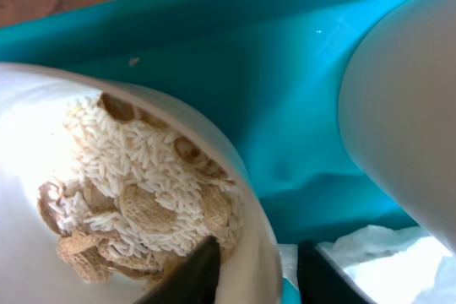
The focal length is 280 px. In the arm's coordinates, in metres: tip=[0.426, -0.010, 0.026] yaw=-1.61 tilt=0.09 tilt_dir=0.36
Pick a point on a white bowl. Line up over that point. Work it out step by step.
White bowl: pixel (30, 277)
Going straight down, the gripper lands at: (257, 232)
Error right in the image ≈ -0.090 m
Error up in the image ≈ -0.022 m
Image right, in the arm's axes = (cos(yaw), sin(yaw)) = (cos(-1.61), sin(-1.61)) = (-0.039, -0.999)
Image up, in the arm's axes = (-sin(yaw), cos(yaw)) = (0.999, -0.039)
Move = error right × image right + error up × image up = -0.090 × (-0.039, -0.999) + (-0.022) × (0.999, -0.039) = (-0.018, 0.091) m
New position = tip + move = (0.426, -0.010) + (-0.018, 0.091) = (0.408, 0.081) m
Length of the move = √((-0.018)² + 0.091²) = 0.093 m
Lined up already (within 0.02 m)? 0.093 ≥ 0.02, so no
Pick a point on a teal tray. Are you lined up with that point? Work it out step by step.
Teal tray: pixel (247, 57)
Going straight down, the gripper lands at: (257, 232)
Error right in the image ≈ -0.005 m
Error up in the image ≈ 0.062 m
Image right, in the arm's axes = (cos(yaw), sin(yaw)) = (cos(-1.61), sin(-1.61)) = (-0.039, -0.999)
Image up, in the arm's axes = (-sin(yaw), cos(yaw)) = (0.999, -0.039)
Move = error right × image right + error up × image up = -0.005 × (-0.039, -0.999) + 0.062 × (0.999, -0.039) = (0.062, 0.003) m
New position = tip + move = (0.426, -0.010) + (0.062, 0.003) = (0.488, -0.007) m
Length of the move = √(0.062² + 0.003²) = 0.062 m
Lined up (within 0.02 m)? 0.062 ≥ 0.02, so no
